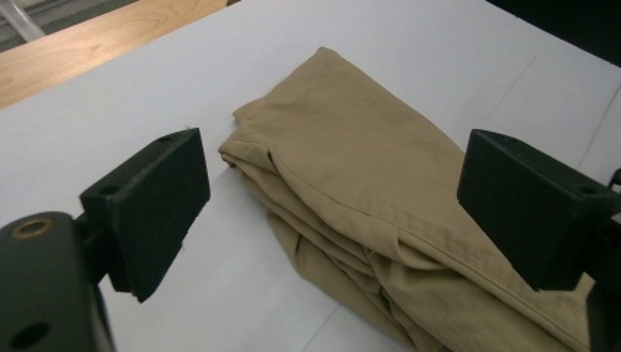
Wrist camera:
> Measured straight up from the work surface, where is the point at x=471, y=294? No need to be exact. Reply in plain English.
Measured up from the work surface, the point at x=471, y=294 is at 0.06 meters.
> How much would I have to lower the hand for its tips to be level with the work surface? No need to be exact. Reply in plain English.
The fingertips are 0.13 meters off the work surface.
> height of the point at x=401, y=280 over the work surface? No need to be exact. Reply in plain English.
Relative to the work surface, the height of the point at x=401, y=280 is 0.05 meters.
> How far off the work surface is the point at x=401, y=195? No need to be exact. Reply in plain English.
The point at x=401, y=195 is 0.05 meters above the work surface.
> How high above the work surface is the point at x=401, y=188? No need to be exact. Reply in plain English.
The point at x=401, y=188 is 0.04 meters above the work surface.
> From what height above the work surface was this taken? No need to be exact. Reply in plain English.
The lens's height over the work surface is 0.22 meters.
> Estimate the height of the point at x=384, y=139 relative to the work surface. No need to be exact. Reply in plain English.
The point at x=384, y=139 is 0.04 meters above the work surface.
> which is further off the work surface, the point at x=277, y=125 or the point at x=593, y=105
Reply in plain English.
The one that's higher is the point at x=277, y=125.
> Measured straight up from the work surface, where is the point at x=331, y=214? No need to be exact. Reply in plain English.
Measured up from the work surface, the point at x=331, y=214 is at 0.05 meters.
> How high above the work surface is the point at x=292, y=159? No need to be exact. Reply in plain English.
Relative to the work surface, the height of the point at x=292, y=159 is 0.04 meters.
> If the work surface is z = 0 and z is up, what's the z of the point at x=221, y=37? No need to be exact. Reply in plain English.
Relative to the work surface, the height of the point at x=221, y=37 is 0.00 meters.
